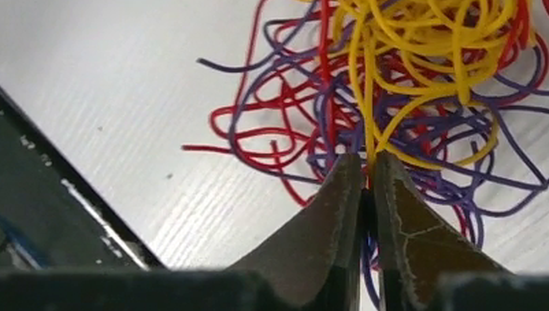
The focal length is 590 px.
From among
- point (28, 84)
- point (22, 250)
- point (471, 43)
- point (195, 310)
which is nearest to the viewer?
point (195, 310)

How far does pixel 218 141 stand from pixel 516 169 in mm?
135

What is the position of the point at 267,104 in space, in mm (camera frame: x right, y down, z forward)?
(-2, -21, 250)

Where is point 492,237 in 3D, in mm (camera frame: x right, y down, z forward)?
(85, 32, 226)

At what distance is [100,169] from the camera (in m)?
0.328

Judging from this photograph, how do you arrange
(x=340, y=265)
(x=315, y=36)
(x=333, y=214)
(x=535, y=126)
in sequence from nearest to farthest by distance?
(x=340, y=265) → (x=333, y=214) → (x=535, y=126) → (x=315, y=36)

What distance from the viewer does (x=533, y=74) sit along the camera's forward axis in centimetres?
19.4

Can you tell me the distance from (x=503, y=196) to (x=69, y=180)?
0.765 ft

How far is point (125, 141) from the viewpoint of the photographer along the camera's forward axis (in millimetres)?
312

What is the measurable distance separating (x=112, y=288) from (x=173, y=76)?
0.251 m

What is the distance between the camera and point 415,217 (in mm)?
98

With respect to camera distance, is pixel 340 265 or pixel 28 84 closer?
pixel 340 265

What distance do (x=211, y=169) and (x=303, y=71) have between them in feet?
0.262

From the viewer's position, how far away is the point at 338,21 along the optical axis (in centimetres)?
20.1

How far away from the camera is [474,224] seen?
225 mm

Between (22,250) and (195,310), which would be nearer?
(195,310)

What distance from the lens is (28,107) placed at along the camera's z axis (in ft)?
1.119

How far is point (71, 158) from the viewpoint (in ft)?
1.104

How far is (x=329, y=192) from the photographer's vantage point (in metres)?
0.114

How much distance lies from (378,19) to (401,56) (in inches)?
0.62

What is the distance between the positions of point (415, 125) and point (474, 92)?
0.026 m

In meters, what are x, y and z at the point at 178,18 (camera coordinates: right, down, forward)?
(-0.042, -0.061, 0.269)

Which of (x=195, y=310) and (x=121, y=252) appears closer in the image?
(x=195, y=310)
